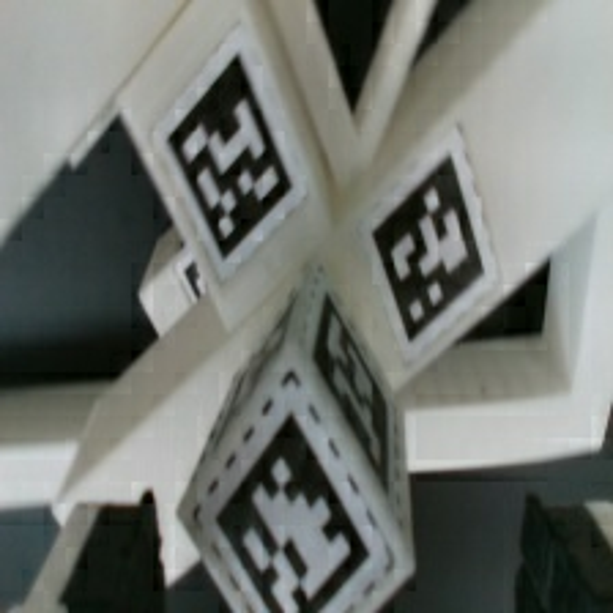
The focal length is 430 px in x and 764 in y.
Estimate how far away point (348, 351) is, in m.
0.088
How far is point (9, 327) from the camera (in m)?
0.220
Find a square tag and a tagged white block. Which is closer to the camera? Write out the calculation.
Square tag: pixel (428, 244), depth ≈ 10.1 cm
Tagged white block: pixel (296, 499), depth ≈ 7.4 cm
Depths: 7.4 < 10.1
Closer: tagged white block
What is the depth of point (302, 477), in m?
0.073
